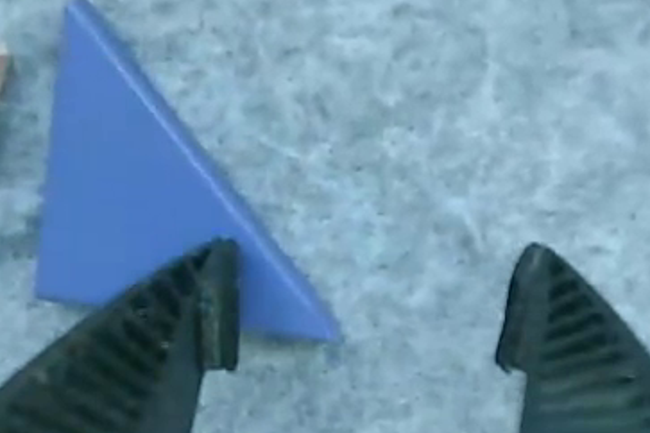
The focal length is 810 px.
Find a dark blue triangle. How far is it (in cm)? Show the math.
Position in the image: (135, 186)
Opposite edges: (40, 298), (214, 163)
Apparent size = sqrt((214 - 40)**2 + (298 - 163)**2) = 220 px
Physical size ~ 3.6 cm
Depth = focal length * physical size / apparent size = 810 * 3.6 / 220 = 13.3 cm
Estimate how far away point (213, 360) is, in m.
0.112
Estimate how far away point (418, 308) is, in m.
0.133
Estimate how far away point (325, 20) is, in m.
0.127
